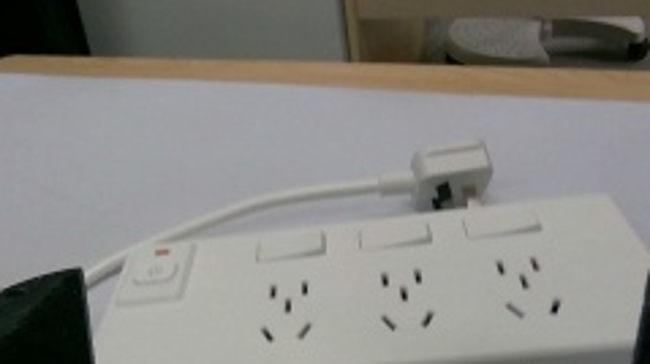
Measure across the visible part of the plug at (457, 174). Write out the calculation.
Actual size ≈ 3.5 cm
Edges: (417, 180), (490, 170)
Size in pixels = √((490 - 417)² + (180 - 170)²) = 74 px
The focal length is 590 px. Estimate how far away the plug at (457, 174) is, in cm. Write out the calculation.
Distance from the camera = focal length × actual size / size in pixels = 590 × 3.5 / 74 = 27.9 cm
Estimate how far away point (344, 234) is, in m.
0.254
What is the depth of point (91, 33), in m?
1.724
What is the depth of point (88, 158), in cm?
41.1
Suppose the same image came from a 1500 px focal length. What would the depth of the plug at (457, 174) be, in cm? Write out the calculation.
Distance from the camera = focal length × actual size / size in pixels = 1500 × 3.5 / 74 = 70.9 cm
